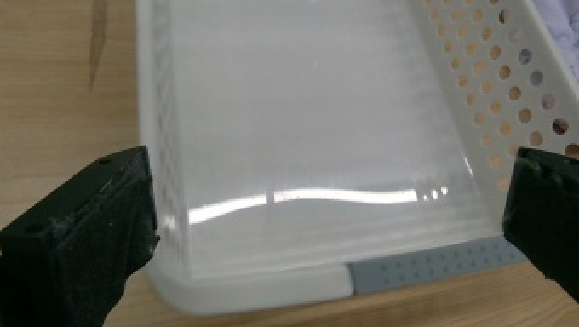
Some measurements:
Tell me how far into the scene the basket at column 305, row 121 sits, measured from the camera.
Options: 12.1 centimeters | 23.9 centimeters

23.9 centimeters

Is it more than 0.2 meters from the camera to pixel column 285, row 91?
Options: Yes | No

Yes

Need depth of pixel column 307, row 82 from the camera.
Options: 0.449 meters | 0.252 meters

0.252 meters

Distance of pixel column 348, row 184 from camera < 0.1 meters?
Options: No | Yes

No

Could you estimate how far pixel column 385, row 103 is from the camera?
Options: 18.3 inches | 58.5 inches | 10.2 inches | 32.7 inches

10.2 inches

